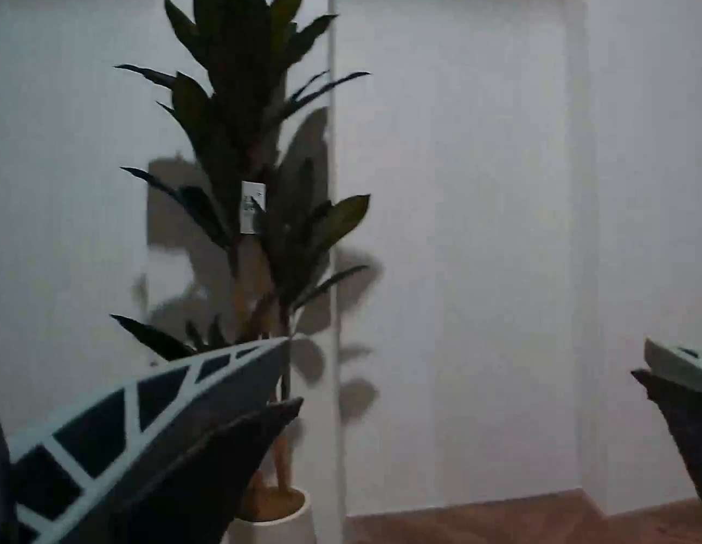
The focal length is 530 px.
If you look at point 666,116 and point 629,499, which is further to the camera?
point 629,499

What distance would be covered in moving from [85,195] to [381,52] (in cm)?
101.3

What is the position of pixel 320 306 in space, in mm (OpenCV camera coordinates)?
(-91, 99, 1537)

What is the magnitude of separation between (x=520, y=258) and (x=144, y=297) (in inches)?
46.15

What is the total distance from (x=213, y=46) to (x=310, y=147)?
1.301ft

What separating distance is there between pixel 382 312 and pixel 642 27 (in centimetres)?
124.2

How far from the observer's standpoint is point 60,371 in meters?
1.729

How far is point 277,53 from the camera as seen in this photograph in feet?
4.080

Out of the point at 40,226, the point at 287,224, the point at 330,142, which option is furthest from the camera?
the point at 40,226

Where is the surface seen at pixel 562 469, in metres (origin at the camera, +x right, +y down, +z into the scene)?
(0.688, 0.686, 1.725)

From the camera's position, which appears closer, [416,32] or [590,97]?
[590,97]

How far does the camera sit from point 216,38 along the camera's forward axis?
1160 millimetres

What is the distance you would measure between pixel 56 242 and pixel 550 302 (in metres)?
1.565

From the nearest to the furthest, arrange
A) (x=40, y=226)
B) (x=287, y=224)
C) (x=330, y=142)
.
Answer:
(x=287, y=224) → (x=330, y=142) → (x=40, y=226)

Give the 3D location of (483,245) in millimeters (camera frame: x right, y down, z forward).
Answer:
(415, -75, 1681)

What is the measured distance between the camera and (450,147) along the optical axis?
166.1cm

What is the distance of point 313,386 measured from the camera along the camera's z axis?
1.545 meters

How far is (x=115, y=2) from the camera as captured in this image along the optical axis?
5.384ft

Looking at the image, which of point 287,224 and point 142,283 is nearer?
point 287,224

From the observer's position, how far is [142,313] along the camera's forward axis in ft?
5.592

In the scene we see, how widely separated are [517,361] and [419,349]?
0.326 meters

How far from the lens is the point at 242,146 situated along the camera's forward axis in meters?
1.331

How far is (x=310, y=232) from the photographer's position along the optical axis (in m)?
1.453
